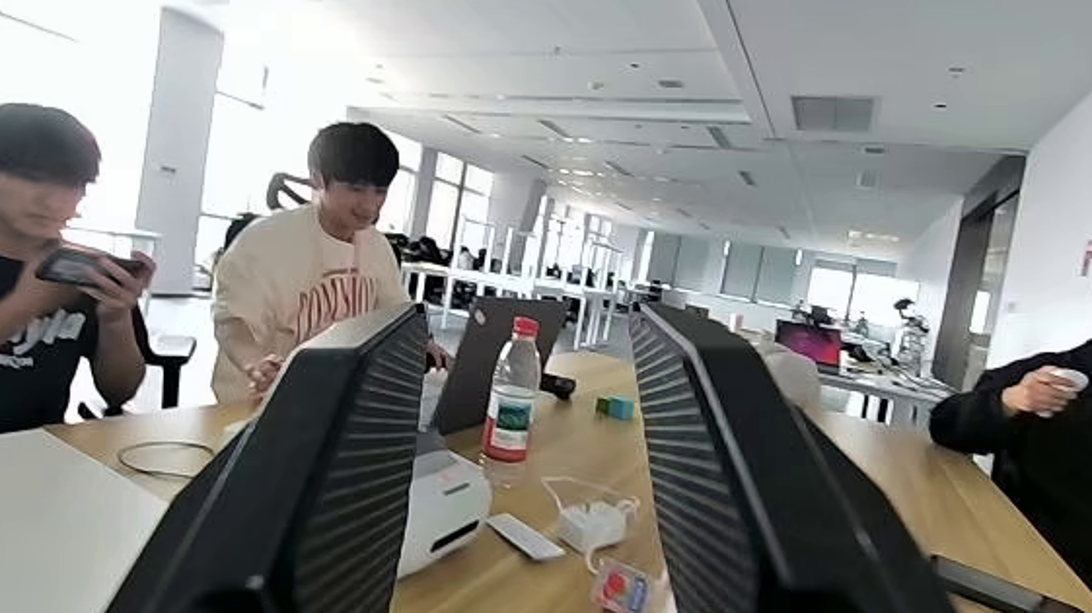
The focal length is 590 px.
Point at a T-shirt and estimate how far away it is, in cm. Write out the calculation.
Pixel: (292, 281)
Endpoints: (212, 314), (384, 238)
Apparent size = √((384 − 212)² + (314 − 238)²) = 188 px
True size ≈ 36.7 cm
Distance from the camera = focal length × true size / apparent size = 590 × 36.7 / 188 = 115.2 cm
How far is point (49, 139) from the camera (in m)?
0.84
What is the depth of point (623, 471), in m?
0.92
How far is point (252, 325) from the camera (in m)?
1.08
